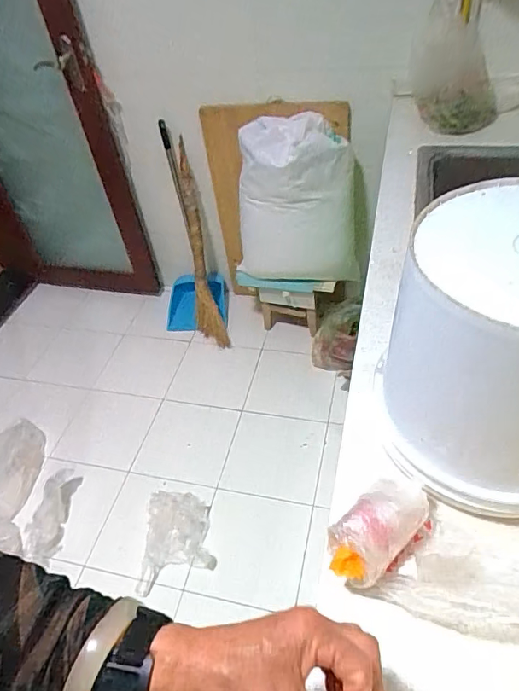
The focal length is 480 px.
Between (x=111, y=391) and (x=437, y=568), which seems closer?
(x=437, y=568)

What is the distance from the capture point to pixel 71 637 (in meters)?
0.307

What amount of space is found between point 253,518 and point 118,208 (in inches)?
53.36

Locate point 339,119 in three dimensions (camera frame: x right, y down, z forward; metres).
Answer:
(0.245, -0.697, 1.481)

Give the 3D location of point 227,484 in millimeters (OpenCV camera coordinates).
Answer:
(-101, 438, 1520)

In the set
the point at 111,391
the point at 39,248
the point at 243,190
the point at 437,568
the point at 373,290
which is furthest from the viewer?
the point at 39,248

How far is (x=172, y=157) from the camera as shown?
1.709 meters

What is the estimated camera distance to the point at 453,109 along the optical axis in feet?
3.793

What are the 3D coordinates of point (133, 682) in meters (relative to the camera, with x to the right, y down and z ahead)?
(-0.079, 0.211, 0.301)

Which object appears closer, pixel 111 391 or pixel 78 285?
pixel 111 391

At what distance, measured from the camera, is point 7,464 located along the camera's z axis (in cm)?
157.2

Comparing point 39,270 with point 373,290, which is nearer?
point 373,290

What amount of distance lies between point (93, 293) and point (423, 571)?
2.037 metres

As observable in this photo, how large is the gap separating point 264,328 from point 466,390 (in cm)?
151.7

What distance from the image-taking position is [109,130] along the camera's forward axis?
1728mm

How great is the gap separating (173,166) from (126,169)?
0.811ft

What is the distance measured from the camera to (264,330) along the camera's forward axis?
193.8cm

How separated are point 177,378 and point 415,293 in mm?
1515

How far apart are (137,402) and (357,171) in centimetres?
111.4

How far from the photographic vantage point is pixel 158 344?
2001mm

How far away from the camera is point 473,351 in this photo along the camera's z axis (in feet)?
1.314

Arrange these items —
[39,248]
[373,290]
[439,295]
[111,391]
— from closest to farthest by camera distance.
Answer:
[439,295]
[373,290]
[111,391]
[39,248]

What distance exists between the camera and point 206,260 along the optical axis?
1.927m
